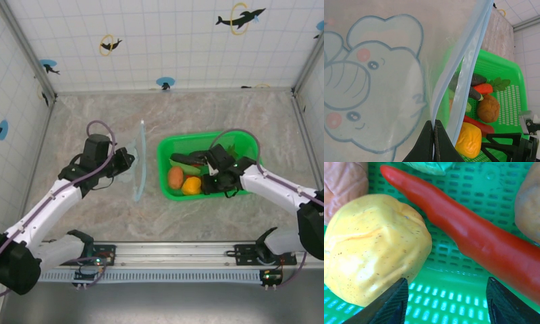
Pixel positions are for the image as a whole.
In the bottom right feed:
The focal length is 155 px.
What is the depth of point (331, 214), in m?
0.113
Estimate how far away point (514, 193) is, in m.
0.127
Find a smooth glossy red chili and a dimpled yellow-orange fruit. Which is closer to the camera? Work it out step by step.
Smooth glossy red chili: at (481, 241), depth ~ 11.1 cm
Dimpled yellow-orange fruit: at (371, 249), depth ~ 8.2 cm
Depths: 8.2 < 11.1
Closer to the camera: dimpled yellow-orange fruit
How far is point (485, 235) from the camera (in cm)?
11.1
